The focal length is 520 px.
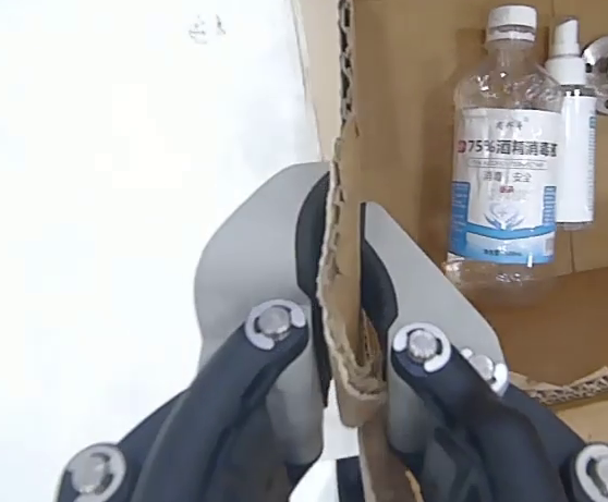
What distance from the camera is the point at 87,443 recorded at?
1.279 ft

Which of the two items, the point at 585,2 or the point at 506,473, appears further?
the point at 585,2

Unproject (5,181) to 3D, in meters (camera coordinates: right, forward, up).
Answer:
(-0.197, 0.356, 0.046)

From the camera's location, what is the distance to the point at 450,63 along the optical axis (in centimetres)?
34.1

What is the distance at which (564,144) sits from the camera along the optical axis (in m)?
0.307

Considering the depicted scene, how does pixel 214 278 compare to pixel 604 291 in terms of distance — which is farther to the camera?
pixel 604 291

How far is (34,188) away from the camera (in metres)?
0.358

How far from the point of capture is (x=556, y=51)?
315mm

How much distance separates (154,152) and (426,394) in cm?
30.9

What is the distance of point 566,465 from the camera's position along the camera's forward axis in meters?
0.076

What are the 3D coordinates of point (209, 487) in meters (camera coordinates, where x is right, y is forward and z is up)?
(-0.013, 0.074, -0.032)

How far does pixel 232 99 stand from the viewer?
1.148 ft

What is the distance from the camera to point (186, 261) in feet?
1.212

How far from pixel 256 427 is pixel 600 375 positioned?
0.180 meters

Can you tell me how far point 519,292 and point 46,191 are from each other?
31.6 centimetres

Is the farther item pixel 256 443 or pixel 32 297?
pixel 32 297

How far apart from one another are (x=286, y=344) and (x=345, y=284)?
0.95 inches
